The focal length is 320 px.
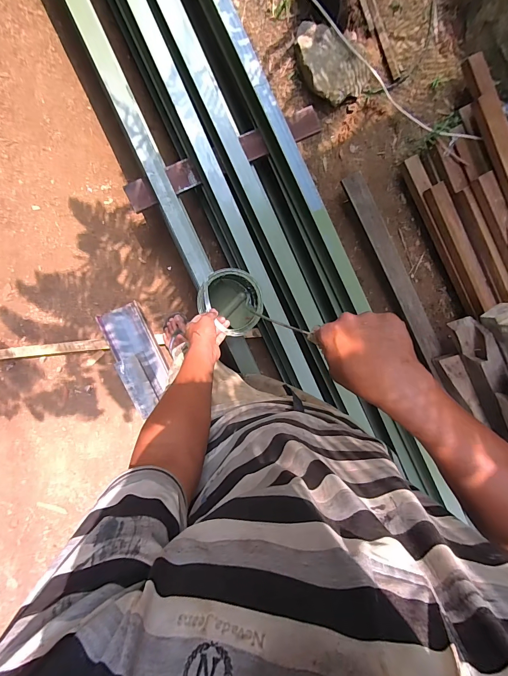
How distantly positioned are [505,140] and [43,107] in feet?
5.801

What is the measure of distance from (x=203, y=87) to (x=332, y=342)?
1009mm

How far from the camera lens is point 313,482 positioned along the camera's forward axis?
29.4cm

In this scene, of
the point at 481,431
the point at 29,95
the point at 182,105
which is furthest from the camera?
the point at 29,95

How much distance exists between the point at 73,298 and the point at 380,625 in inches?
54.13

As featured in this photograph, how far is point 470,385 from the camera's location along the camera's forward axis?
131.3cm

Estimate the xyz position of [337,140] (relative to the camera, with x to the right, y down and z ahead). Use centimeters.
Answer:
(36.8, -87.5, 141.5)

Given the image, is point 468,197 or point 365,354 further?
point 468,197

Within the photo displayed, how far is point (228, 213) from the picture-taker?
38.88 inches

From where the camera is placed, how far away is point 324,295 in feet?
3.953

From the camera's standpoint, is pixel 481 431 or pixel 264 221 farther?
pixel 264 221

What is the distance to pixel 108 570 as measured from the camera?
0.702 feet

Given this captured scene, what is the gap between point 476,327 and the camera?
124.8 cm

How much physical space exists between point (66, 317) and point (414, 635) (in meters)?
1.393

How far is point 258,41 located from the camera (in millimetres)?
1342

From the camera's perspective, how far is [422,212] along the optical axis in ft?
4.613

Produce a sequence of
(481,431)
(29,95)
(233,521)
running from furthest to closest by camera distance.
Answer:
(29,95)
(481,431)
(233,521)

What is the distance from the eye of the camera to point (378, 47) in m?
1.375

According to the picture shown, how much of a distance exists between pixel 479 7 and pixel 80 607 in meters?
2.177

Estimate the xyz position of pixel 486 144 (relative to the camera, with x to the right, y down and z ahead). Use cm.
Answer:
(90.2, -75.3, 124.3)

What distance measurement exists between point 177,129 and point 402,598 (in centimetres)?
121.2

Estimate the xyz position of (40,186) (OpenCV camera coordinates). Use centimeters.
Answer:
(-82.5, -58.5, 123.6)

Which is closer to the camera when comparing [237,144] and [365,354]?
[365,354]
